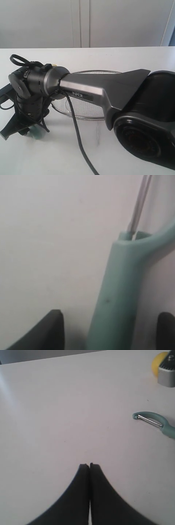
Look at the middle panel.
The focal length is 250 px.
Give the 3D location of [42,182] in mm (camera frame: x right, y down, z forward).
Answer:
(-21, -39, 125)

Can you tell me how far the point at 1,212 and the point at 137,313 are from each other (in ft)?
0.271

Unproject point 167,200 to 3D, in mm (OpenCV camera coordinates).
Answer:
(39, -30, 119)

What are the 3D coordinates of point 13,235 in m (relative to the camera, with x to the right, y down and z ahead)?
(-0.036, -0.013, 0.127)

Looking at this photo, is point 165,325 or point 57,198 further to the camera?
point 57,198

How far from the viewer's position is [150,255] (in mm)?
114

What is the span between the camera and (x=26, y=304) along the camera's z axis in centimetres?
12.8

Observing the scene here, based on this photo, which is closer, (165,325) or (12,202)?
(165,325)

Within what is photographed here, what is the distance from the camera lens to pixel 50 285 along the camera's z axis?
4.98 inches

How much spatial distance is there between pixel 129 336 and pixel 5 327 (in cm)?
6.2

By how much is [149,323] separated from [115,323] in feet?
0.075

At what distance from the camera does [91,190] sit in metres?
0.122

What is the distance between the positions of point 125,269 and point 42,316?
0.160 ft

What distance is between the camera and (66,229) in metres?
0.124

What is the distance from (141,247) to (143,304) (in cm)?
3.0

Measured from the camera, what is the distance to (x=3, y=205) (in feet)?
0.416

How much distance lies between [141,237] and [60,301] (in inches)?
1.99

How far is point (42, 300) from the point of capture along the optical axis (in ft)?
0.417

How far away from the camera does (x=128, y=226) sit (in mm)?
121

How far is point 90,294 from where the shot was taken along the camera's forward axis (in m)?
0.125
